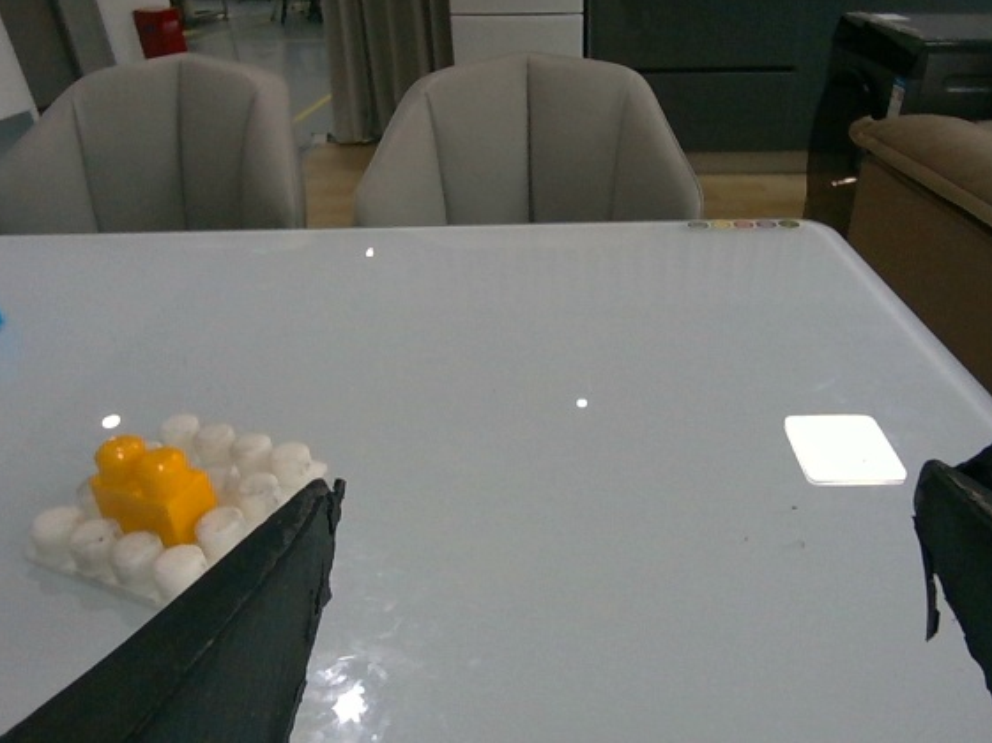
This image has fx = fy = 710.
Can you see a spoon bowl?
no
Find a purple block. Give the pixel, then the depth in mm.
There isn't a purple block in this view.
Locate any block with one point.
column 147, row 487
